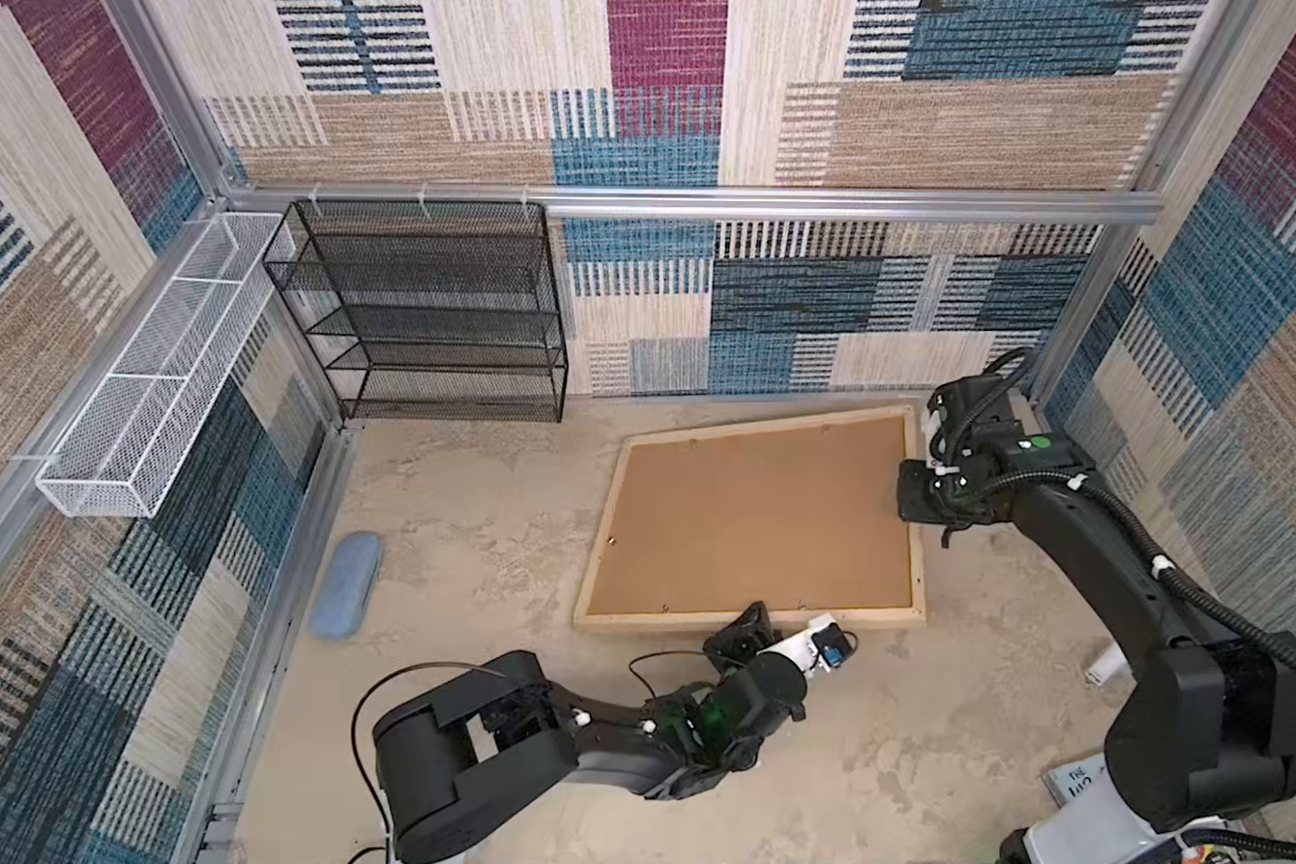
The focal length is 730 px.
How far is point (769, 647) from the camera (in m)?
0.772
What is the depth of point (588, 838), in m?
0.809
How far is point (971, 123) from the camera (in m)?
0.921
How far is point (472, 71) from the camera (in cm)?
85.1
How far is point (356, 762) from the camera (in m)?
0.491
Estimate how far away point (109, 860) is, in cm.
75.3
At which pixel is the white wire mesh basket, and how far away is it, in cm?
(113, 458), 71.1 cm
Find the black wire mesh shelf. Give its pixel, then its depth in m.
(416, 308), 1.121 m
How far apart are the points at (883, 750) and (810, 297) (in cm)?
65.7
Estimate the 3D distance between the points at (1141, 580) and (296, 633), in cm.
95.8
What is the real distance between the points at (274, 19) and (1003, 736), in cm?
116.8
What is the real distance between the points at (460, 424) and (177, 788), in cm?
62.0
